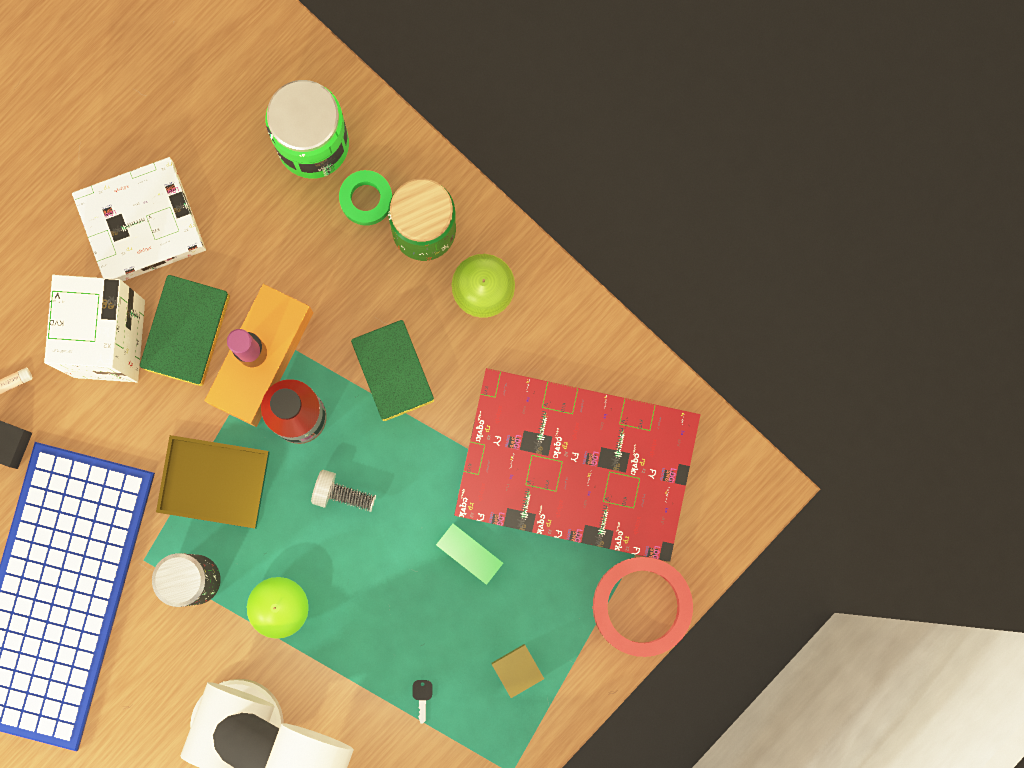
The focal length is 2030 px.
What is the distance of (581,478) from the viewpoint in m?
2.15

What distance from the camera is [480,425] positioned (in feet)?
7.05

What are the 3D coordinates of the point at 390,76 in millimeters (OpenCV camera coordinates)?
(-186, -470, 3102)

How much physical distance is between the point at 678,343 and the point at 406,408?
1007 millimetres

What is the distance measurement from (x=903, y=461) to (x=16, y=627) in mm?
1461

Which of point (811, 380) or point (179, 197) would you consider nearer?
point (179, 197)

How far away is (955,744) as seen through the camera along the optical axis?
189.0 centimetres

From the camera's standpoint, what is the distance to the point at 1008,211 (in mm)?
3102

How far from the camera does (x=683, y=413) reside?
7.070 feet

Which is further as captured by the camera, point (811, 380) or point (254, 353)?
point (811, 380)

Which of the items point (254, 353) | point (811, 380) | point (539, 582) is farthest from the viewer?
point (811, 380)

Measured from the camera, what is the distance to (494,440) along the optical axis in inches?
84.57

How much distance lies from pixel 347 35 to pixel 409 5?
0.348ft

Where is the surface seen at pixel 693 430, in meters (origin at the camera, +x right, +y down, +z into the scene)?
(0.193, 0.049, 2.153)

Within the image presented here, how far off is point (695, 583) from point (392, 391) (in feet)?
1.25

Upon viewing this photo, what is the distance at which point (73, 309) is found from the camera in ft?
6.61

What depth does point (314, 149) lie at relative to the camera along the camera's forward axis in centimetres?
206.0
